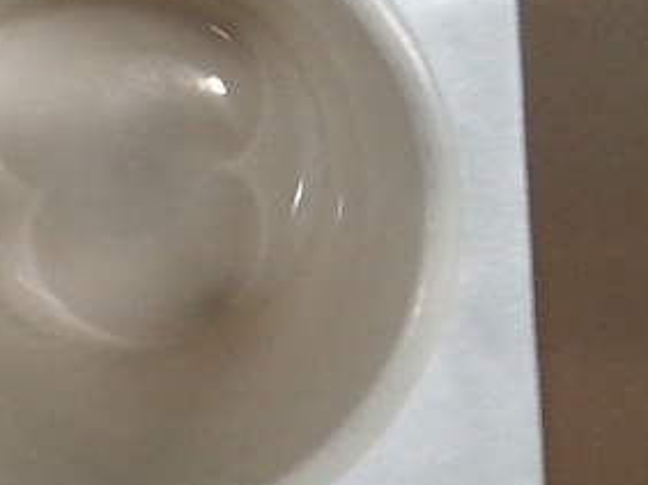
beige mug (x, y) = (104, 201)
